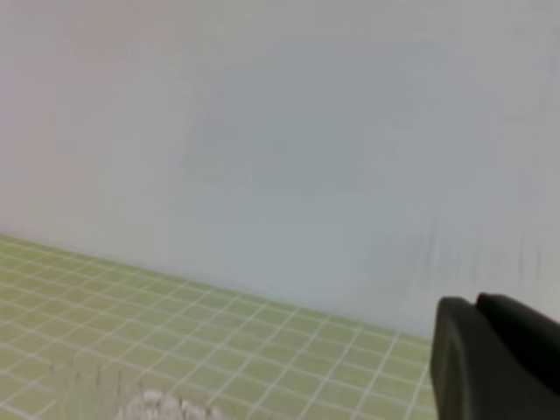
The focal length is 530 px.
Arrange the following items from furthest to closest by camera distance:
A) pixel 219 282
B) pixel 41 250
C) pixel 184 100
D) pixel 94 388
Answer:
pixel 41 250 > pixel 219 282 > pixel 184 100 > pixel 94 388

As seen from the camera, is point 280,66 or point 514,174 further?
point 280,66

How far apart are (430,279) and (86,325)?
0.455 m

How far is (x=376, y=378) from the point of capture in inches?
24.14

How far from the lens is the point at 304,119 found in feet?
2.218

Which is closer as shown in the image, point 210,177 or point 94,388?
point 94,388

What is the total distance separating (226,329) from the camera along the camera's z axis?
70.8cm

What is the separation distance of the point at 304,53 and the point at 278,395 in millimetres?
398

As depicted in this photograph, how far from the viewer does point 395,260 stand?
68.7 cm

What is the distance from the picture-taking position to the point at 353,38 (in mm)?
613

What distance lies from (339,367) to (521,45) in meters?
0.400

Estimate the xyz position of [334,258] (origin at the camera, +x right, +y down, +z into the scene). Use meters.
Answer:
(0.087, 0.046, 0.727)

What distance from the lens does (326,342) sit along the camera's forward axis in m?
0.685

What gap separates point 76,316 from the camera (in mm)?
737

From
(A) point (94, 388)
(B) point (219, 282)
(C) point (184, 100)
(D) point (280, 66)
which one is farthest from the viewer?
(B) point (219, 282)

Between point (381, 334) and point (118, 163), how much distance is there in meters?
0.478

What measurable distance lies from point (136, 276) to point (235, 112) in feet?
1.066

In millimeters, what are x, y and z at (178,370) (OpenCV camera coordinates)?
(-108, 169, 620)

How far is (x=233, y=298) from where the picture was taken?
793mm

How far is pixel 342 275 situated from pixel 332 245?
1.76 inches

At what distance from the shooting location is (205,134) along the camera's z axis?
2.469ft

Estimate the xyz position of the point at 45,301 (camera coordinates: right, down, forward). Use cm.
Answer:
(-32.6, 11.1, 77.6)
